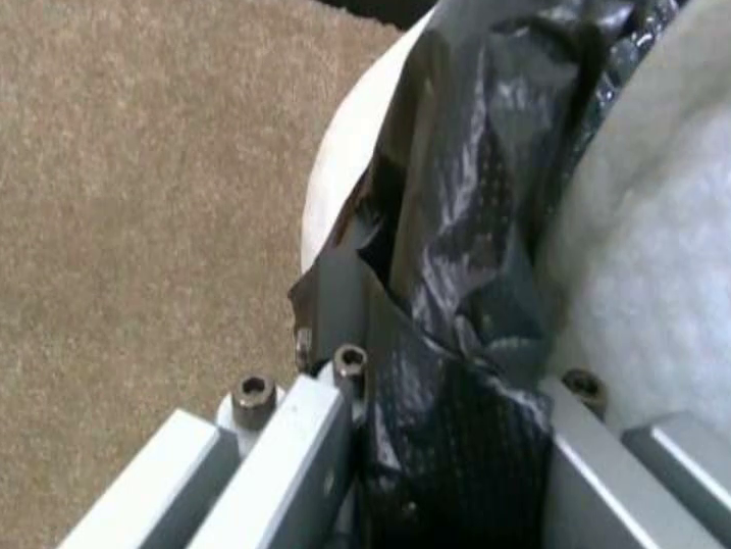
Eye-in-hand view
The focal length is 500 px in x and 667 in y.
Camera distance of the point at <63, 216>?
350 millimeters
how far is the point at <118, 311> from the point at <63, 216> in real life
66 millimeters
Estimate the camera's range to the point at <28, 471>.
322 millimeters
